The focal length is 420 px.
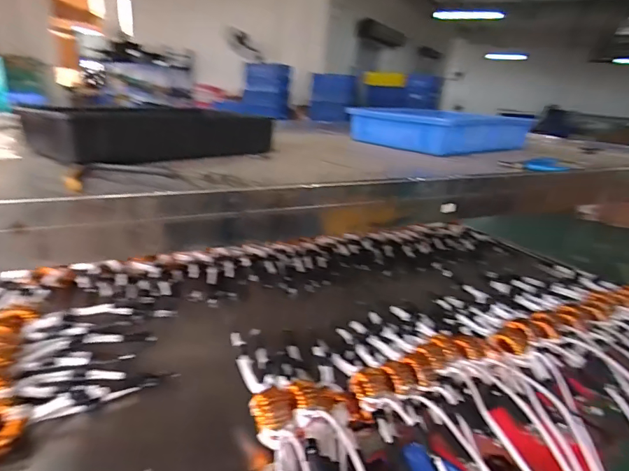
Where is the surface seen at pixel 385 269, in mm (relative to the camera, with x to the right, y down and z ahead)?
(203, 97, 1189)

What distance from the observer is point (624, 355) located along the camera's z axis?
79.9cm

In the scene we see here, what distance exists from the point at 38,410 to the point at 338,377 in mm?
464

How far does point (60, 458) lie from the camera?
0.593m

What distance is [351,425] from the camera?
0.644 meters

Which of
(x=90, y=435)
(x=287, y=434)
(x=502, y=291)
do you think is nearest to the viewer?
(x=287, y=434)

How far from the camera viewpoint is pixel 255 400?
0.614 m

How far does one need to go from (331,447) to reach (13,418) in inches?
17.70

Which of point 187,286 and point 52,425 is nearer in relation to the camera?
point 52,425

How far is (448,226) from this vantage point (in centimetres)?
142.5

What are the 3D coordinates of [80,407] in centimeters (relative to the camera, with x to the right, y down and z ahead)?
(-36.3, 26.7, 65.1)

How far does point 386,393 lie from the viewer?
2.145 ft

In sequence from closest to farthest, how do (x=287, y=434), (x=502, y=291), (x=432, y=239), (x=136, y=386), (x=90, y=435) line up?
(x=287, y=434) < (x=90, y=435) < (x=136, y=386) < (x=502, y=291) < (x=432, y=239)

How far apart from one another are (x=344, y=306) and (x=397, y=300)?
15.2 centimetres

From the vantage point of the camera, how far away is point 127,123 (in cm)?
57.3

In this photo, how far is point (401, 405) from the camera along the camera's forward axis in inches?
24.77

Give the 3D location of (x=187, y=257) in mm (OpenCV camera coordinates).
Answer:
(-337, 59, 1113)

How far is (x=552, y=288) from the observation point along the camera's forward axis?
107.1cm

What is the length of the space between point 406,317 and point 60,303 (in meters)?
0.773

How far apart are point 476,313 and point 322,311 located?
354mm

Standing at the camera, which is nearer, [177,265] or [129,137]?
[129,137]

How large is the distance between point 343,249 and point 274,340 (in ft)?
1.189

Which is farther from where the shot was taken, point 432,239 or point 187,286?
point 432,239
